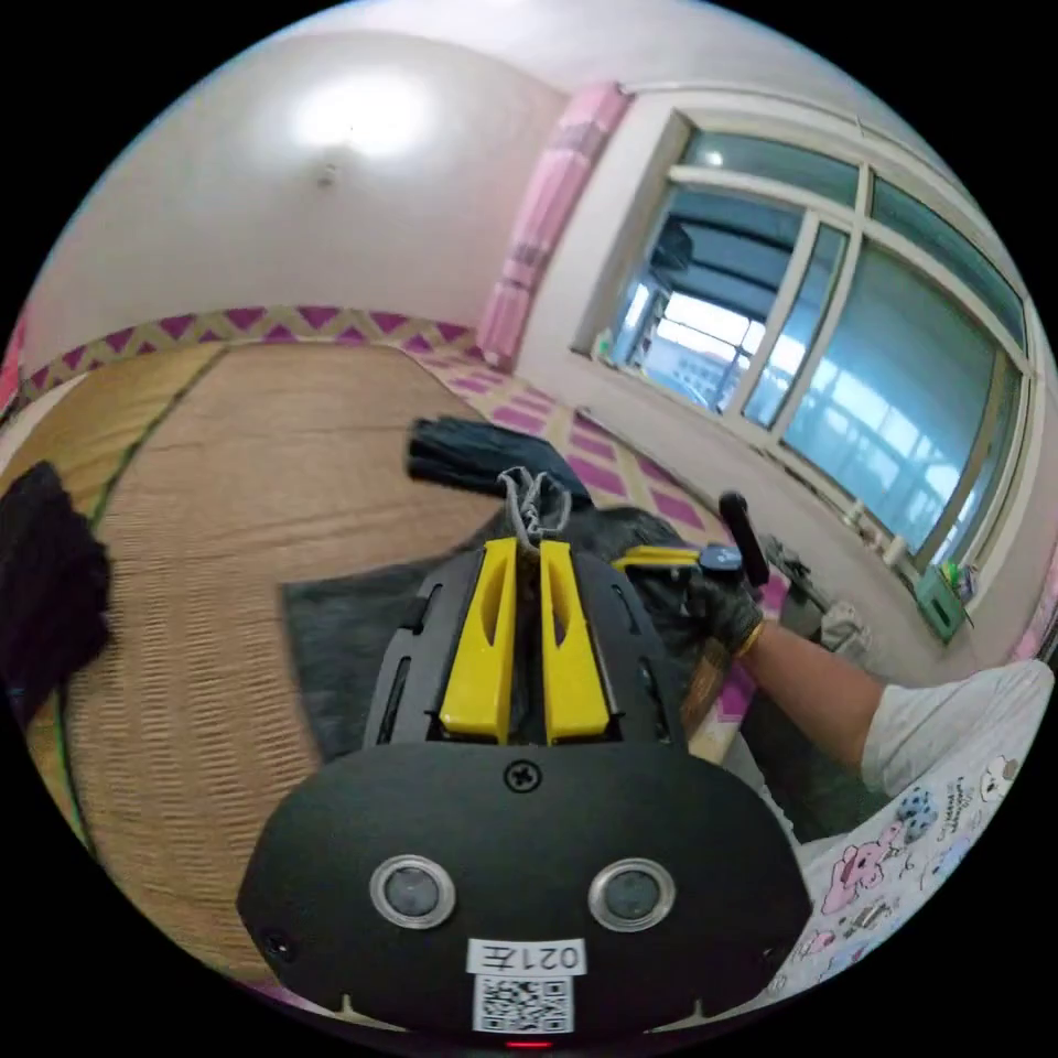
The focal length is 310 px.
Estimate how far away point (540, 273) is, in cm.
129.8
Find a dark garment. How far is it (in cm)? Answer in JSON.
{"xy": [457, 453], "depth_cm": 55.2}
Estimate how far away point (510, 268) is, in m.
1.25
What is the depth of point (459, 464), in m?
0.55
